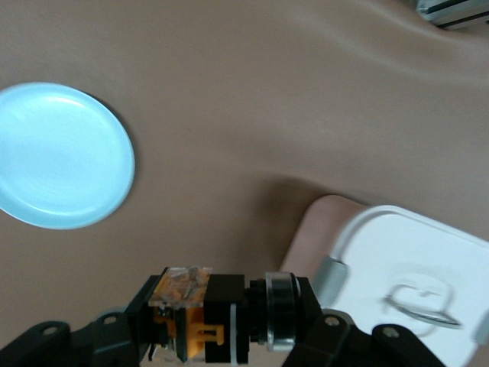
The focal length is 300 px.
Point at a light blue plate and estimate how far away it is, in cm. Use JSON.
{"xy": [66, 154], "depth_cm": 38.5}
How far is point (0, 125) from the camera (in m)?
0.356
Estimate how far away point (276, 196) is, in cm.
48.3
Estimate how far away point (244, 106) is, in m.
0.433
